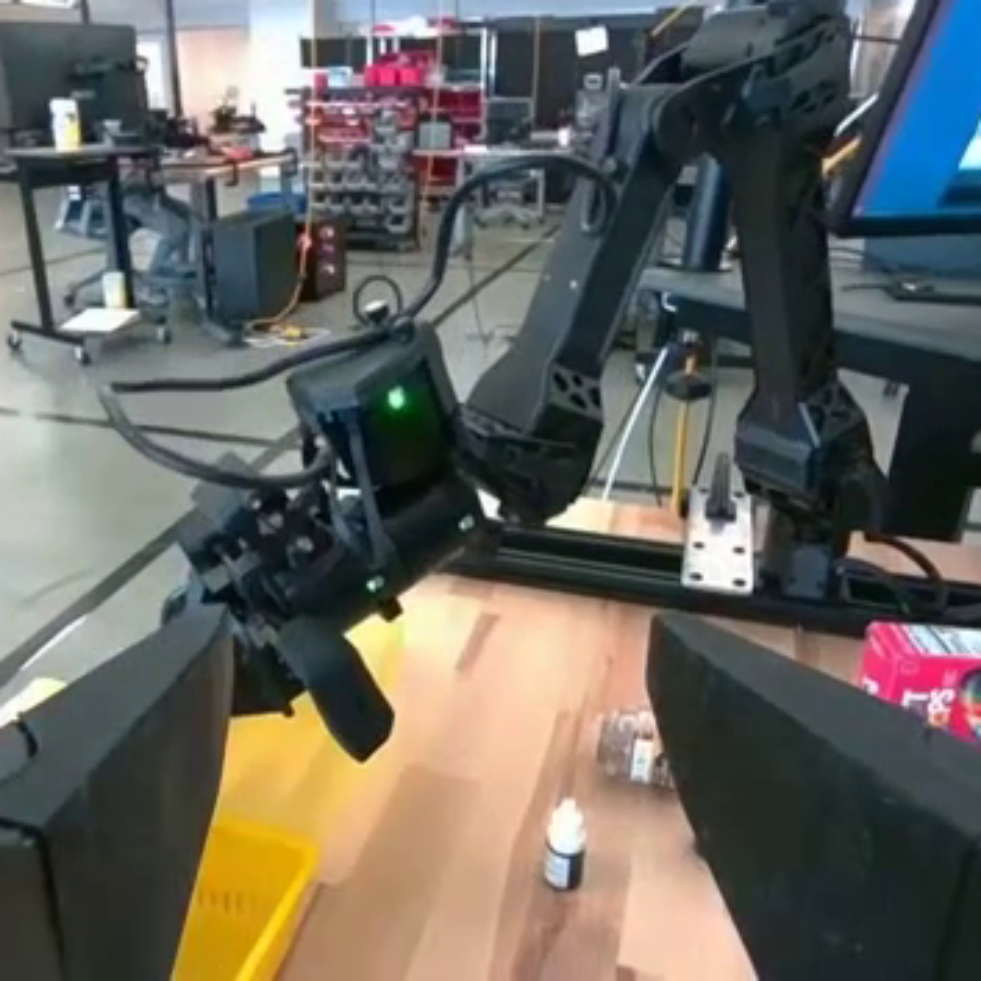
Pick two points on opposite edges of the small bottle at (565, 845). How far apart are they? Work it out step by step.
Actual span ≈ 4.4 cm
Endpoints: (565, 798), (565, 887)
Span in the image = 887 − 798 = 89 px
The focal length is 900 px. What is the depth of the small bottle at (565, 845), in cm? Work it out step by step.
Distance = focal length × actual span / span in the image = 900 × 4.4 / 89 = 44.5 cm
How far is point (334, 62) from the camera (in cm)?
531.8
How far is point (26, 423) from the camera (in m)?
3.523
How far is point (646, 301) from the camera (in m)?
1.103
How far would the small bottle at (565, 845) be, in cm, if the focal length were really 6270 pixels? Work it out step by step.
Distance = focal length × actual span / span in the image = 6270 × 4.4 / 89 = 310.0 cm
